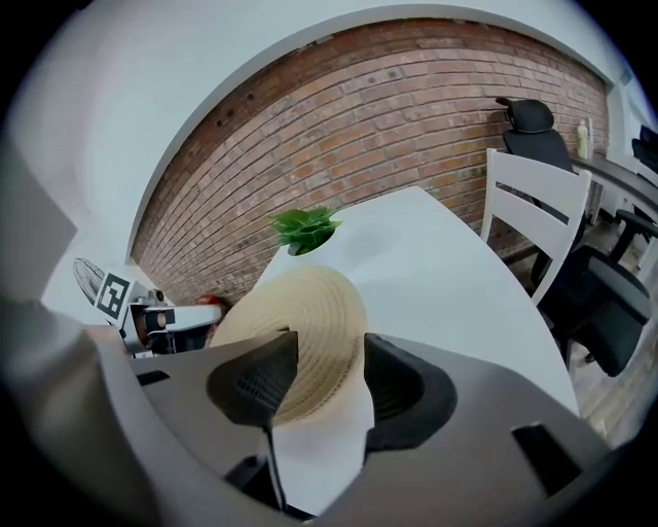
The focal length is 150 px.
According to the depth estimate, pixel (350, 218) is 22.5 inches from the camera.
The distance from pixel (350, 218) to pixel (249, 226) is 23.3 inches.
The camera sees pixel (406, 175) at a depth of 23.2 inches.
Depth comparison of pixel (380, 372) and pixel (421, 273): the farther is pixel (421, 273).
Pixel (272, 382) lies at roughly 2.7 inches from the camera.
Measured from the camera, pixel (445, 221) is 12.8 inches away.
